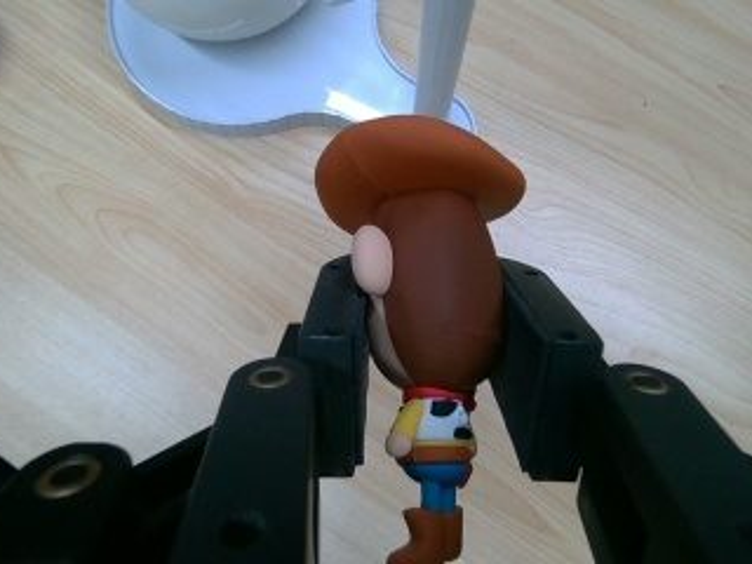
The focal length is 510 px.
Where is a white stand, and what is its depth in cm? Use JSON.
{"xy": [306, 76], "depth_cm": 30.7}
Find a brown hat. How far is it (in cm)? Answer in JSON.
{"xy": [395, 156], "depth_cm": 9.0}
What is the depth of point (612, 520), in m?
0.066
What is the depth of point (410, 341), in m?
0.087
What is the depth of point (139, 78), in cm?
30.6
